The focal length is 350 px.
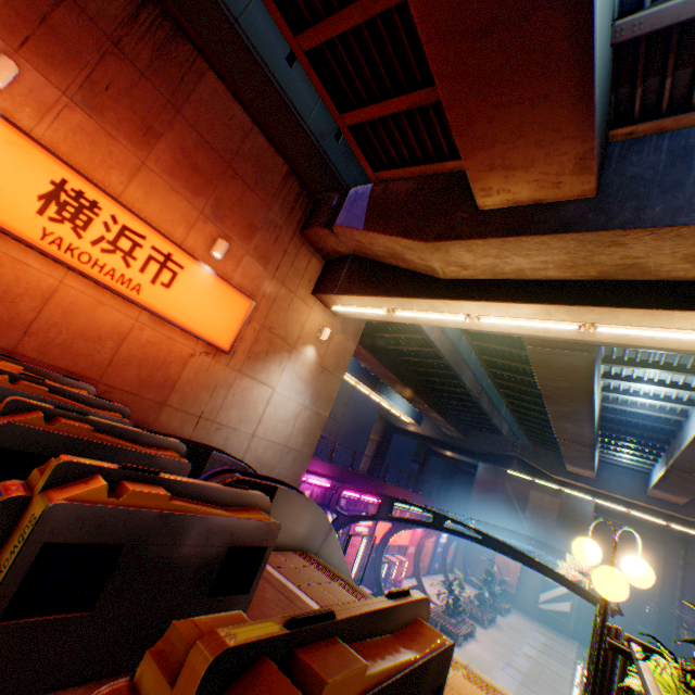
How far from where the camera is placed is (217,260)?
8.98 meters

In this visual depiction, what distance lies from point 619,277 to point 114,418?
9.30 meters

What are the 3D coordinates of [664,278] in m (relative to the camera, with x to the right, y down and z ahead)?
(5.76, -1.25, 6.32)

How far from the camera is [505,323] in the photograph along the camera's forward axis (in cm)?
840

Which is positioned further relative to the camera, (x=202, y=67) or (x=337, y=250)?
(x=337, y=250)

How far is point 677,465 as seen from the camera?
18.5 m

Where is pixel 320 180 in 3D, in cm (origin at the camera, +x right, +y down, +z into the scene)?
(-88, -551, 1149)

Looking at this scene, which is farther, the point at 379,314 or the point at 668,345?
the point at 379,314

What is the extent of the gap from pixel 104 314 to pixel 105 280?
717mm

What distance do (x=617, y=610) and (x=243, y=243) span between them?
1829cm

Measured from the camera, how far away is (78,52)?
638 cm

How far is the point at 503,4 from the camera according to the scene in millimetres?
4391

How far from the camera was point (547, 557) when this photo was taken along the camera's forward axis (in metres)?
19.3

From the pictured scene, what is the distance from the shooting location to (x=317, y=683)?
3.95 ft

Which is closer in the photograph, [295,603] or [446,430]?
[295,603]

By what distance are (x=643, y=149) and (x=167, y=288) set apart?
9.75 m

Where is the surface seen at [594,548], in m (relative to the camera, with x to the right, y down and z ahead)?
(2.78, 2.26, 3.91)

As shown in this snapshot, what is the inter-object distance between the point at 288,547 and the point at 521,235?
7.15 meters

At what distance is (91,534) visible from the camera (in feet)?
6.93

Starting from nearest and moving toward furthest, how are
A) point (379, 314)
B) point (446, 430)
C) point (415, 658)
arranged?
point (415, 658), point (379, 314), point (446, 430)

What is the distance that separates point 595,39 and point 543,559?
23.0 m

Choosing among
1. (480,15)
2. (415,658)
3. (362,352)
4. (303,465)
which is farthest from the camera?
(362,352)

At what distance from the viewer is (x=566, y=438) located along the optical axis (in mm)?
21750
